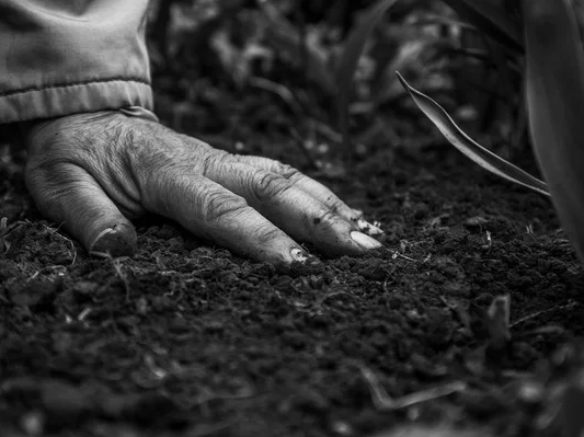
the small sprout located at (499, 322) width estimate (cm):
0.8
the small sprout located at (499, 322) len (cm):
2.3
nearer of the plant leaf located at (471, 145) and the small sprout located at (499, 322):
small sprout
